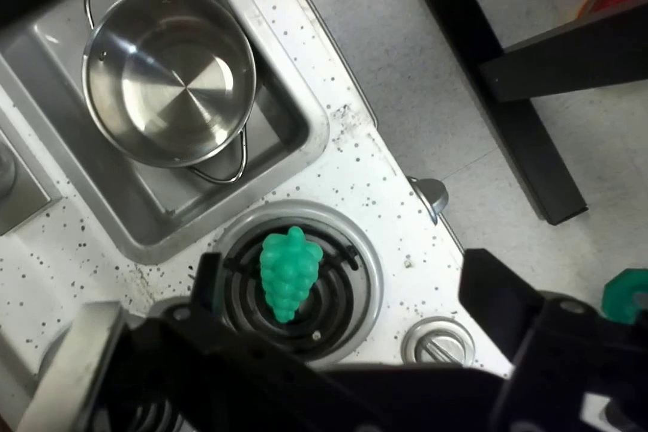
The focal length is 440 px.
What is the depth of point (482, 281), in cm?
14.6
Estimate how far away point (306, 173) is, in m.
0.321
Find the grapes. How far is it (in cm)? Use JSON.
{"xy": [292, 273], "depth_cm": 26.8}
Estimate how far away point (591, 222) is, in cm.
87.2
